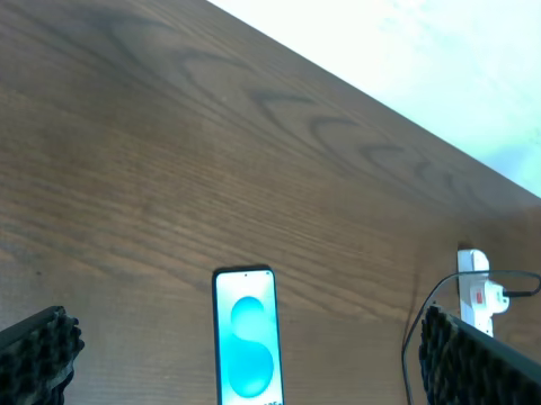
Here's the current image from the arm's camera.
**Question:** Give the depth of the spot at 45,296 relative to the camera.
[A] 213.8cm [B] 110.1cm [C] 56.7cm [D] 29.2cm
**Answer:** D

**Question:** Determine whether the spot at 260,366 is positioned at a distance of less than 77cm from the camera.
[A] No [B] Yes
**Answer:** B

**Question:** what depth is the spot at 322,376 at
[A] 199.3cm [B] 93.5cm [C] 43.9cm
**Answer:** C

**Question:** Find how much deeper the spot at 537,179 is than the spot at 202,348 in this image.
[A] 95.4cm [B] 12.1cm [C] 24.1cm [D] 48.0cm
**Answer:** D

